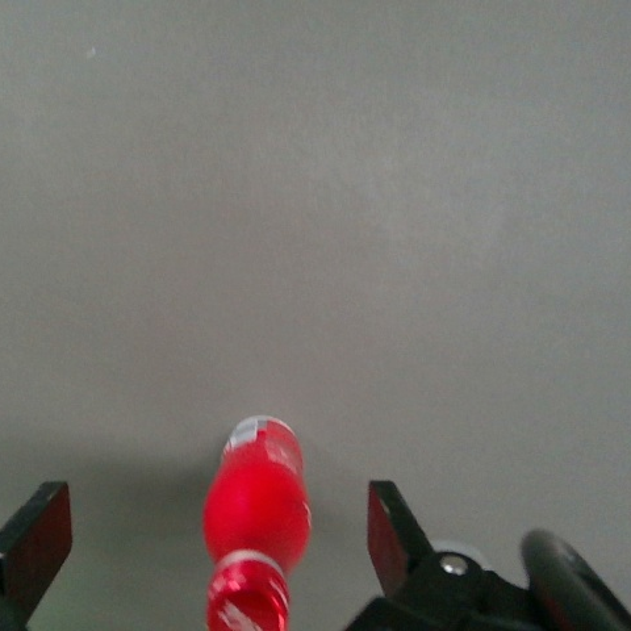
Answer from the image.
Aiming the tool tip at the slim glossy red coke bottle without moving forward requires 0.01 m to the right and 0.03 m down.
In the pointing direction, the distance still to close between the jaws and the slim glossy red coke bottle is 0.05 m.
